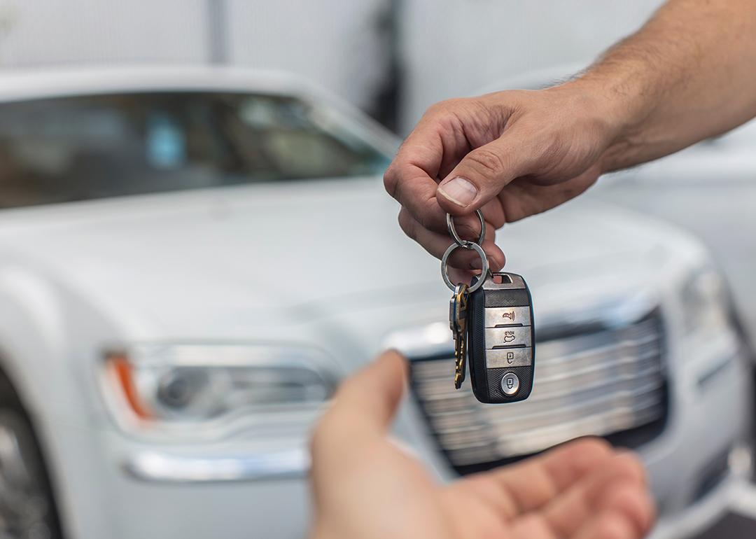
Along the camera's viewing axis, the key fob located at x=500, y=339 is 32.1 inches out.
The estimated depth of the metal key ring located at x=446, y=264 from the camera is 33.5 inches.
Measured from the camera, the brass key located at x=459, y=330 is 32.8 inches away.
